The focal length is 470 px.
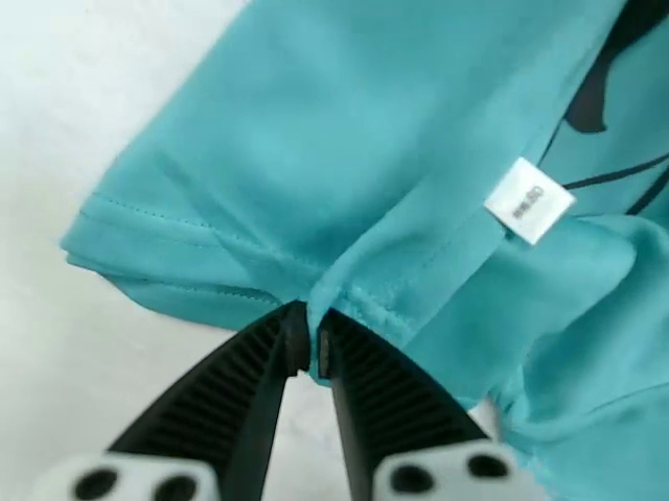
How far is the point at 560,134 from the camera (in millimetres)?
138

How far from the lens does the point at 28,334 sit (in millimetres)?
188

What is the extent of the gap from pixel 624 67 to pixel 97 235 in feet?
0.54

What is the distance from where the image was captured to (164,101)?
5.85 inches

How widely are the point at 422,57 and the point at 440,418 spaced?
0.314 ft

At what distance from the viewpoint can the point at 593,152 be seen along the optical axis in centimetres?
14.1

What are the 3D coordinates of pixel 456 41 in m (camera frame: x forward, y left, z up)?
(0.129, -0.033, 0.057)

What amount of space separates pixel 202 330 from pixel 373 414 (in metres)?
0.10

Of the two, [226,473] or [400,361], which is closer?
[226,473]

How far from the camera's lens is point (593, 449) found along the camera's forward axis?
0.17 m

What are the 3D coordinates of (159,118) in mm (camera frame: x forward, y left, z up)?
(146, 54, 41)

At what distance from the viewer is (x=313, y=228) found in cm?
14.9

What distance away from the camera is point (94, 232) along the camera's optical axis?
0.501ft

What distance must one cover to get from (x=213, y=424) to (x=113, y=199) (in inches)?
3.64

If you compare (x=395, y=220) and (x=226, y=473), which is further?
(x=395, y=220)

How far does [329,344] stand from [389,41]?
8.5 cm

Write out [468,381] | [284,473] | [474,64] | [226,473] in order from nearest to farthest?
[226,473] → [474,64] → [468,381] → [284,473]

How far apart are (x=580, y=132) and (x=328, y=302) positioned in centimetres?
8.8

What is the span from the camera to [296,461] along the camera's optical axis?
19.7 cm

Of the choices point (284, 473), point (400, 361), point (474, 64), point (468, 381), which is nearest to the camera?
point (400, 361)

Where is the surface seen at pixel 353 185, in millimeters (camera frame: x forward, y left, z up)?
(144, -6, 20)

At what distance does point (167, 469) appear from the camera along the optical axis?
73 millimetres

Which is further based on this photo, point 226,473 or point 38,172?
point 38,172
